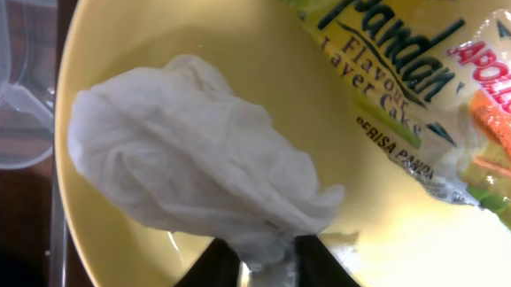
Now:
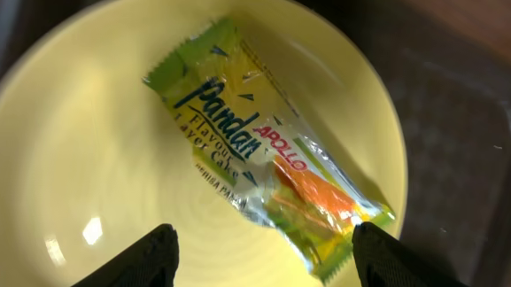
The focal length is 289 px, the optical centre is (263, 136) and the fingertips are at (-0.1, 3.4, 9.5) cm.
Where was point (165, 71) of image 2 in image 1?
out of view
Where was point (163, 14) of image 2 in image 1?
out of view
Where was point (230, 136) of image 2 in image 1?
[402, 69]
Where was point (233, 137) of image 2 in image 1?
[406, 71]
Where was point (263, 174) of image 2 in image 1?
[459, 126]
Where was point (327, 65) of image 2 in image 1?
out of view
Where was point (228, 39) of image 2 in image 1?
out of view
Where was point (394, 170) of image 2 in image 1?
out of view
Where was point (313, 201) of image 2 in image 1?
out of view
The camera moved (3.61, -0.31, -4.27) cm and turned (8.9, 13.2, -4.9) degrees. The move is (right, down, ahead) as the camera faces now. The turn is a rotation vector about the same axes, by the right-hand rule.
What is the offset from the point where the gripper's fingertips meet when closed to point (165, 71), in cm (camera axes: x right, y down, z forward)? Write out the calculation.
In image 1: out of view, so can't triangulate
Depth: about 12.0 cm
Right of the camera = (x - centre x) * depth / focal length = (165 - 263) * 12.0 / 289 = -4.1 cm
Down from the camera = (y - centre y) * depth / focal length = (71 - 136) * 12.0 / 289 = -2.7 cm
Offset = (right, down, depth) - fingertips = (-4.1, -2.7, 12.0) - (-0.1, 3.4, 9.5) = (-4.0, -6.1, 2.5) cm
Is that point where the fingertips would close? no
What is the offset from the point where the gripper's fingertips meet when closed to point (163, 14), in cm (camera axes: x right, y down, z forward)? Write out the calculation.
In image 1: out of view, so can't triangulate
Depth: about 11.1 cm
Right of the camera = (x - centre x) * depth / focal length = (163 - 263) * 11.1 / 289 = -3.8 cm
Down from the camera = (y - centre y) * depth / focal length = (14 - 136) * 11.1 / 289 = -4.7 cm
Offset = (right, down, depth) - fingertips = (-3.8, -4.7, 11.1) - (-0.1, 3.4, 9.5) = (-3.7, -8.1, 1.6) cm
Is that point where the fingertips would close? no
